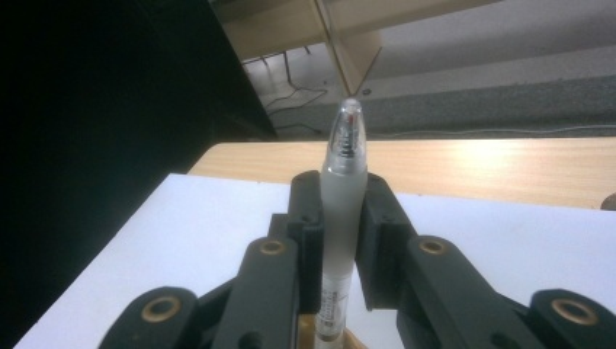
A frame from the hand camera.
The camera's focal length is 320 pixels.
Q1. The spot at pixel x=471, y=106 closer than the spot at pixel x=499, y=39?
A1. yes

Q2. In the actual world, the spot at pixel x=499, y=39 is how far from the spot at pixel x=471, y=106?
A2. approximately 2.0ft

Q3. Less than 3ft from the camera: is that where the spot at pixel x=199, y=121 is?
A3. no

Q4. How far into the scene is the spot at pixel x=327, y=58, counting from the camera?
A4. approximately 7.5ft

